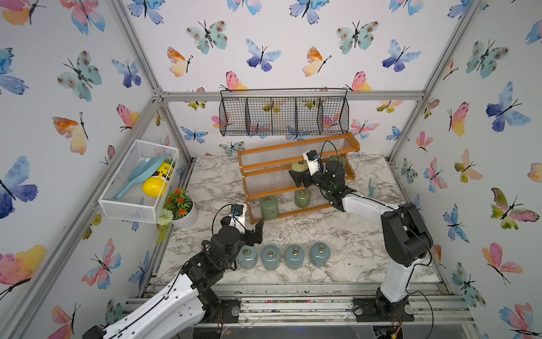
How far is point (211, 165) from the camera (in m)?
1.212
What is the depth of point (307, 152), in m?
0.790
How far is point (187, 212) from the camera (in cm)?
88.2
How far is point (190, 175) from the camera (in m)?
1.172
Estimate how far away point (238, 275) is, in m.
0.836
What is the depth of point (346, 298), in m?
0.785
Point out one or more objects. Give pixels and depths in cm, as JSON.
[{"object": "green canister", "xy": [269, 203], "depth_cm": 92.3}, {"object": "small green canister", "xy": [302, 200], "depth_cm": 97.8}, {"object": "aluminium base rail", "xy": [289, 303], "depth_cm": 77.8}, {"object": "potted orange flower plant", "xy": [179, 210], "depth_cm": 86.7}]
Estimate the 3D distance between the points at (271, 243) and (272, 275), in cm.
13.1
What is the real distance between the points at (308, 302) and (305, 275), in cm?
9.2
